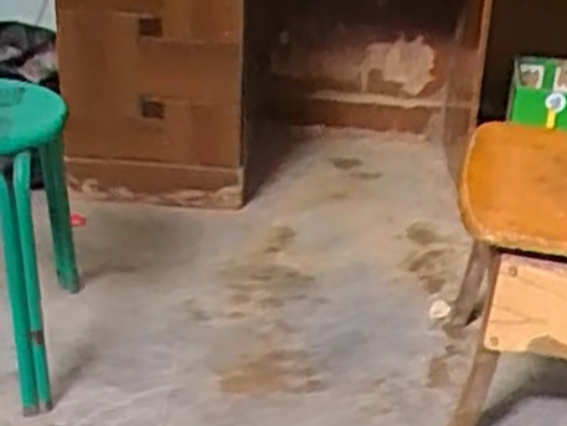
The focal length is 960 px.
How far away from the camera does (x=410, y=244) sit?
197.9cm

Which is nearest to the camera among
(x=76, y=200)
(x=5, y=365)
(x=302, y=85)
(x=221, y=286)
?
(x=5, y=365)

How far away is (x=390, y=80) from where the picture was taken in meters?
2.355

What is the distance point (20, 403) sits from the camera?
1.493 m

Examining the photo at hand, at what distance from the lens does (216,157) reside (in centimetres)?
196.7

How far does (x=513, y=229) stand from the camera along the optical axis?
1313 millimetres

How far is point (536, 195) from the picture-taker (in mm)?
1432

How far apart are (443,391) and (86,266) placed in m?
0.695

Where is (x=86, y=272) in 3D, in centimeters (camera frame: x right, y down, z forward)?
(-36.0, 10.9, 181.1)

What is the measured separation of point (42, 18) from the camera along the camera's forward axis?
218.0 centimetres

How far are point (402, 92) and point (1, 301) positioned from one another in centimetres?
113.9

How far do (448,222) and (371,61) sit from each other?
1.644ft

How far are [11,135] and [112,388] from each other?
43.4cm

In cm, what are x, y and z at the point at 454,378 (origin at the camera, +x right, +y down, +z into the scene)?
(28.7, 27.7, 159.4)

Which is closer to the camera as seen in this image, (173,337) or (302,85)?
(173,337)

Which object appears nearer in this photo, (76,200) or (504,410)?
(504,410)

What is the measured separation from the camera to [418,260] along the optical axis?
1.931m

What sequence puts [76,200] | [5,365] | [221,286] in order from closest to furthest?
[5,365]
[221,286]
[76,200]

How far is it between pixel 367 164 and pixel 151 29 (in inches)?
28.12

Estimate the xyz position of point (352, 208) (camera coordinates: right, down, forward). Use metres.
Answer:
(0.153, -0.011, 2.097)

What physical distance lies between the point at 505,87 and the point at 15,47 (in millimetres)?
1083

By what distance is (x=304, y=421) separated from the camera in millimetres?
1520

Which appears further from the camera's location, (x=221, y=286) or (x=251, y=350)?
(x=221, y=286)
